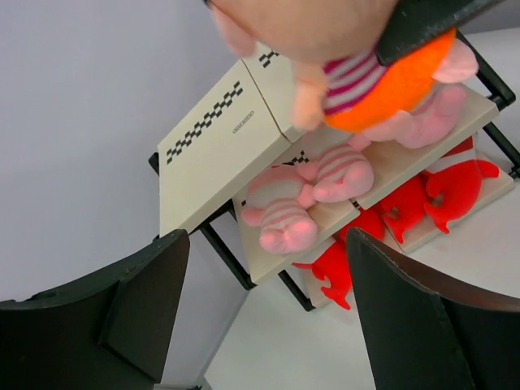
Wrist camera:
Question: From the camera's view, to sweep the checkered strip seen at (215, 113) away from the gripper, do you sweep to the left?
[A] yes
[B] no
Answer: [A] yes

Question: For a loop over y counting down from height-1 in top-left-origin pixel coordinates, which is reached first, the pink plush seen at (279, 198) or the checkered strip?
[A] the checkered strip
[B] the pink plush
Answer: [B] the pink plush

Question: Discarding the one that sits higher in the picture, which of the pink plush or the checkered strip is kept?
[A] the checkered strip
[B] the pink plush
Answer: [B] the pink plush

